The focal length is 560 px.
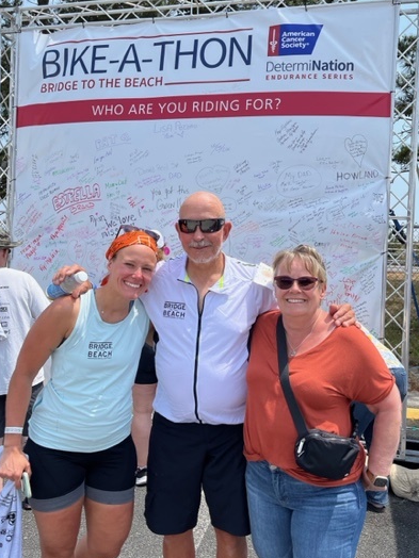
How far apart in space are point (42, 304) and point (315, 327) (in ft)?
7.51

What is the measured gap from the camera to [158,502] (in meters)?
2.30

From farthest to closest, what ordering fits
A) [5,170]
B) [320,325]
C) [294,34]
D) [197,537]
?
1. [5,170]
2. [294,34]
3. [197,537]
4. [320,325]

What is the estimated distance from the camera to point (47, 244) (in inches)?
222

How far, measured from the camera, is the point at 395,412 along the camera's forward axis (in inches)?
75.6

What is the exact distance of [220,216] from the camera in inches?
89.1

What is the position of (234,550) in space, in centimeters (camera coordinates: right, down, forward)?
(10, 110, 230)

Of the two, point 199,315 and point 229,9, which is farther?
point 229,9

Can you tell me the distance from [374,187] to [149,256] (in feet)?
9.90

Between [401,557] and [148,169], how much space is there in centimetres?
374

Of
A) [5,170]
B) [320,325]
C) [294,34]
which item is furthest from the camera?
[5,170]

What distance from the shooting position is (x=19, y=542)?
217 centimetres

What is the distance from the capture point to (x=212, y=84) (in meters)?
5.04

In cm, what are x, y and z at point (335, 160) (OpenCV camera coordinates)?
(109, -103, 475)

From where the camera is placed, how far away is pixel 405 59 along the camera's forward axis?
4.72 meters

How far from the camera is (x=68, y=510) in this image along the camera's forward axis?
2194 mm

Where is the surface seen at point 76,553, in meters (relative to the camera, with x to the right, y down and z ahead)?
(-0.57, 1.18, 2.47)

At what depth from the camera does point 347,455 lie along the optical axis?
6.00 ft

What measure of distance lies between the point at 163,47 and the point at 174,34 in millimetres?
154

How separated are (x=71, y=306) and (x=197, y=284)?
0.50m

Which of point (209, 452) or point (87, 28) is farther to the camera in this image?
point (87, 28)

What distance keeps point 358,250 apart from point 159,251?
273 centimetres

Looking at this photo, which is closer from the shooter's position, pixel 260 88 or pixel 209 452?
pixel 209 452
